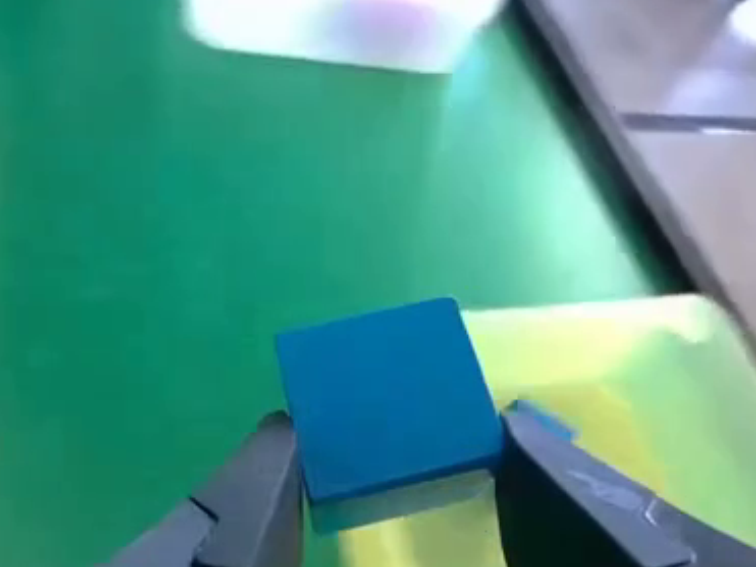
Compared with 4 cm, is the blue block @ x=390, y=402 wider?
no
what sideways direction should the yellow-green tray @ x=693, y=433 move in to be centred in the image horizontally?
left
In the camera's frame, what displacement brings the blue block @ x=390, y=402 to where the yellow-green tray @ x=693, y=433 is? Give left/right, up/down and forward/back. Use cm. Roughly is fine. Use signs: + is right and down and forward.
[15, 3, 20]
